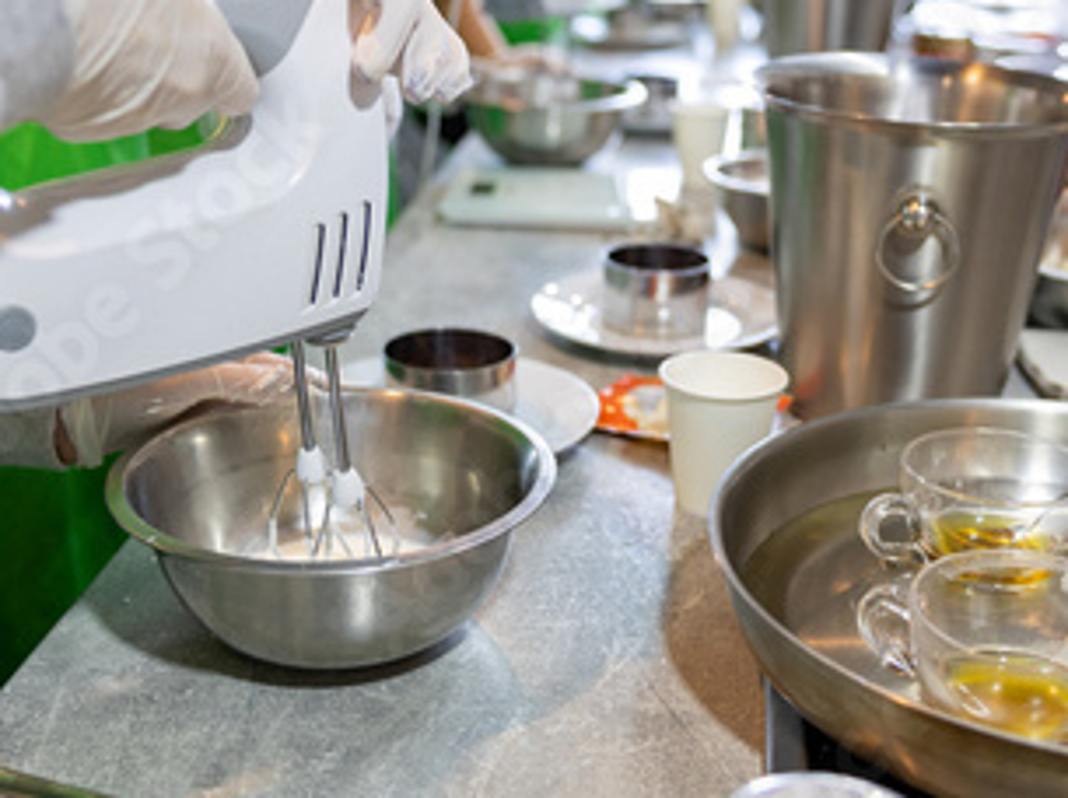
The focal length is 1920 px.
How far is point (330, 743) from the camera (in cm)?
81.0
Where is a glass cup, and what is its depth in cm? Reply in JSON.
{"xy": [1013, 642], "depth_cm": 81.9}
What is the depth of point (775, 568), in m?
0.90
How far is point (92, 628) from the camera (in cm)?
88.8
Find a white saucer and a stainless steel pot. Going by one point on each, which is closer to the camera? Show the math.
White saucer: at (534, 397), depth ≈ 111.8 cm
Stainless steel pot: at (908, 218), depth ≈ 101.2 cm
Depths: 101.2 < 111.8
Closer: stainless steel pot
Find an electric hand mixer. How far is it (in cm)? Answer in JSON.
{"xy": [187, 246], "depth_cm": 70.1}
